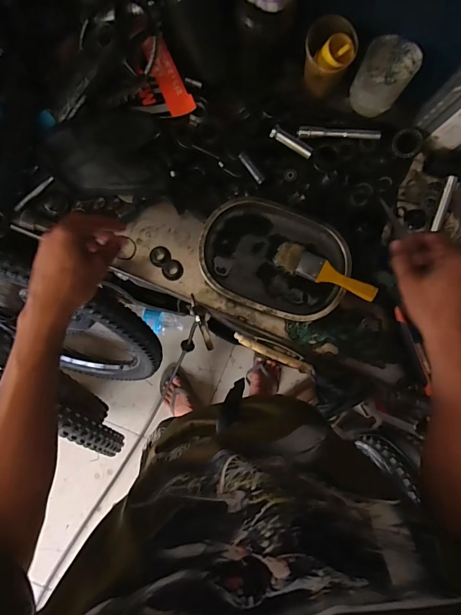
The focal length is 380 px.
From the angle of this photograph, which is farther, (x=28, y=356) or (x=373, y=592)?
(x=28, y=356)

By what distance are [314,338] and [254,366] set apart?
833mm

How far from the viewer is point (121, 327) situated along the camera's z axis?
885mm

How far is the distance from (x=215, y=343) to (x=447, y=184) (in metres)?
0.98

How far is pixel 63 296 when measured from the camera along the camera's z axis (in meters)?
0.40

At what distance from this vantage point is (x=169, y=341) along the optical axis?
138.8 centimetres

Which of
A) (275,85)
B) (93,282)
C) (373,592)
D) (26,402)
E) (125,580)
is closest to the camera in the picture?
(373,592)

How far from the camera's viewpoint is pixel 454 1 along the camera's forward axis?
0.44m

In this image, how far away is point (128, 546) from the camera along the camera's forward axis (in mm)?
266

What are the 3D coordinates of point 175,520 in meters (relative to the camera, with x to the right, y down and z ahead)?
(-0.044, 0.167, 0.297)

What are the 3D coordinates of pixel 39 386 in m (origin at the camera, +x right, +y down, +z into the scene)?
(-0.194, 0.080, 0.384)

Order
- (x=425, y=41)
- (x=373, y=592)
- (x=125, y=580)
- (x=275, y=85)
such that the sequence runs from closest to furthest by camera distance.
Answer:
(x=373, y=592) → (x=125, y=580) → (x=425, y=41) → (x=275, y=85)

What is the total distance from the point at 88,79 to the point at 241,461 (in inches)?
20.59

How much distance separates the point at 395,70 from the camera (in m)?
0.55

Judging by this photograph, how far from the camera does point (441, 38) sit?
479 millimetres

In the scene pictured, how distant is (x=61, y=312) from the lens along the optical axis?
39.6 cm

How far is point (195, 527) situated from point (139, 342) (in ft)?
2.22

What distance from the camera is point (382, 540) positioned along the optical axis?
0.834 ft

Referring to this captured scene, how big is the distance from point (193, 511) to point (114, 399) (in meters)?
1.19

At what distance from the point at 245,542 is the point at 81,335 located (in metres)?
1.16

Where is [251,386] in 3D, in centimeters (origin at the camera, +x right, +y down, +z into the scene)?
(7.6, 28.3, 135.7)

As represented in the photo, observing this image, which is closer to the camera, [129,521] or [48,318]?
[129,521]

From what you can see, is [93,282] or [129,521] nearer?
[129,521]
